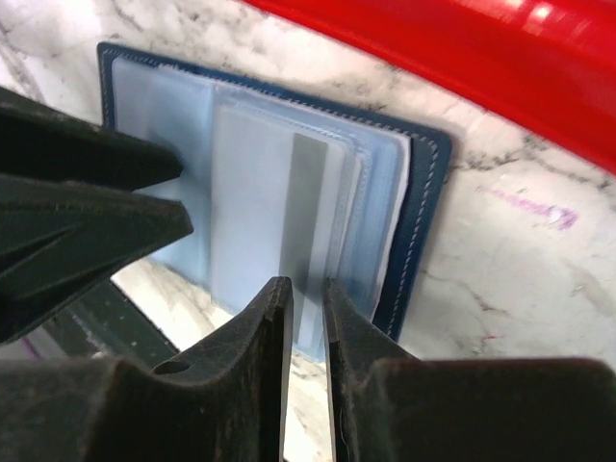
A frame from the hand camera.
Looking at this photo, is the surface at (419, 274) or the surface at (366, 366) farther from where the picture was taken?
surface at (419, 274)
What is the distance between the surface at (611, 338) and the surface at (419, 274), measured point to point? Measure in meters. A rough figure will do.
0.06
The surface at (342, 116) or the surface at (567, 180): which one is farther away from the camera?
surface at (342, 116)
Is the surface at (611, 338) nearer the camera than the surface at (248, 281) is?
Yep.
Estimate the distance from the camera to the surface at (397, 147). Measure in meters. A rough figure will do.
0.12
